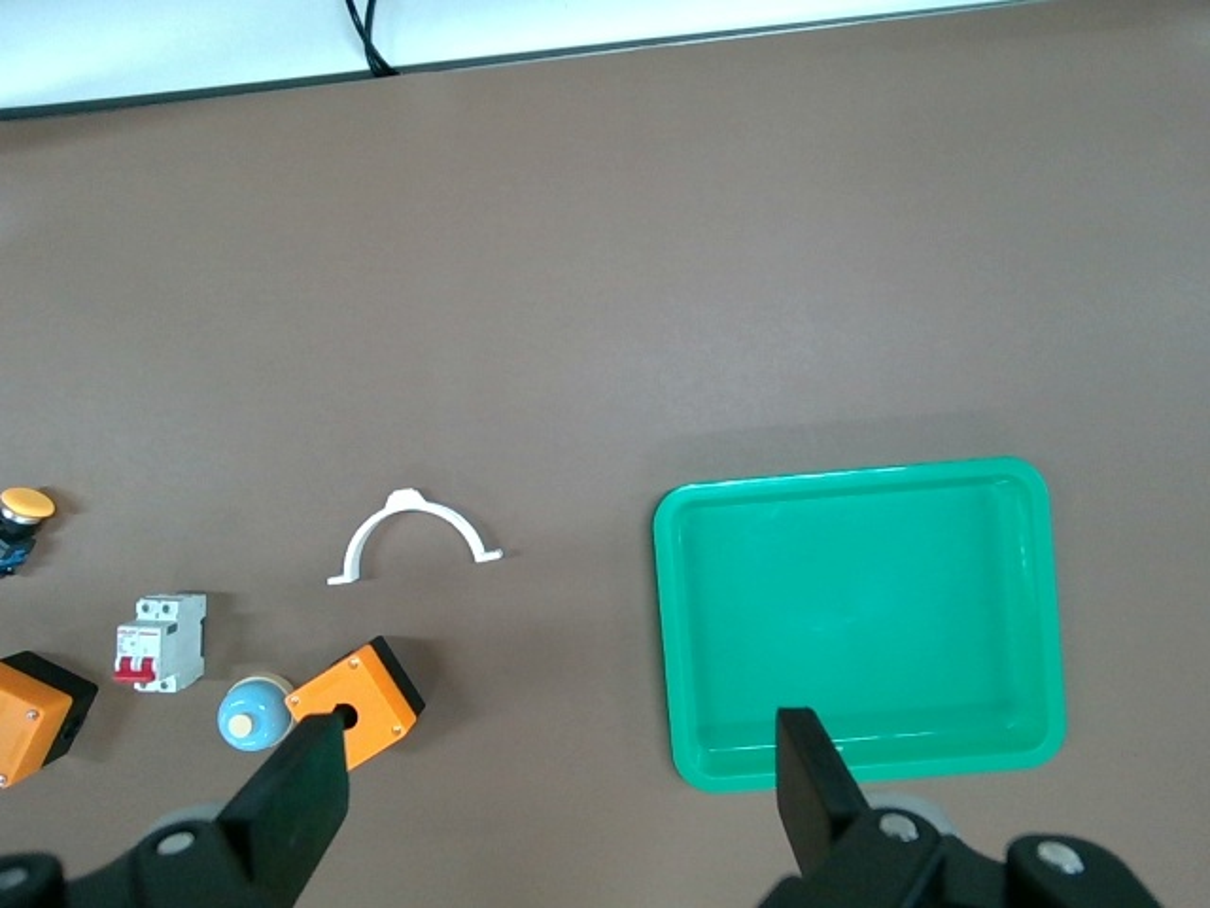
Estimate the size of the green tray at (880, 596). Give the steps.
True size ≈ 33.1 cm
Opposite edges: (664, 640), (1056, 610)
Size in the image = √((1056 − 664)² + (640 − 610)²) = 393 px
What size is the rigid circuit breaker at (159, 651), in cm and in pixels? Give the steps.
True size ≈ 7.7 cm
Opposite edges: (159, 596), (159, 691)
Size in the image = 691 − 596 = 95 px
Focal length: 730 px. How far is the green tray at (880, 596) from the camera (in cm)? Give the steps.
Depth = focal length × true size / size in the image = 730 × 33.1 / 393 = 61.5 cm
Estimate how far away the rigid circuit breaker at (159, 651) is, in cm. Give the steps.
Depth = focal length × true size / size in the image = 730 × 7.7 / 95 = 59.2 cm
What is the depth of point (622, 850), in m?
0.646
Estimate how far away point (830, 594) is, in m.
0.638
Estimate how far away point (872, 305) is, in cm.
63.5
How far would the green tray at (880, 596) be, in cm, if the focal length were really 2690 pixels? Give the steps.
Depth = focal length × true size / size in the image = 2690 × 33.1 / 393 = 226.6 cm
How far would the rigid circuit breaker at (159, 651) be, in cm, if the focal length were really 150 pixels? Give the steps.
Depth = focal length × true size / size in the image = 150 × 7.7 / 95 = 12.2 cm
